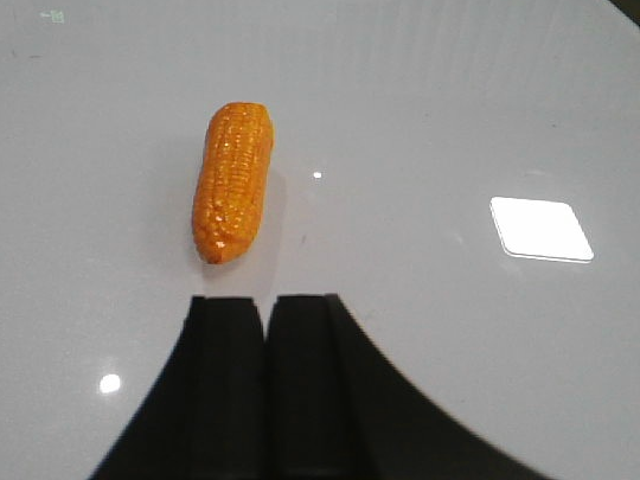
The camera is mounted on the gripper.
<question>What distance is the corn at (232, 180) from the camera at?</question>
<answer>13.0in</answer>
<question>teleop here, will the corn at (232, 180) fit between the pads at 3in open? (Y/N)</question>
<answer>Y</answer>
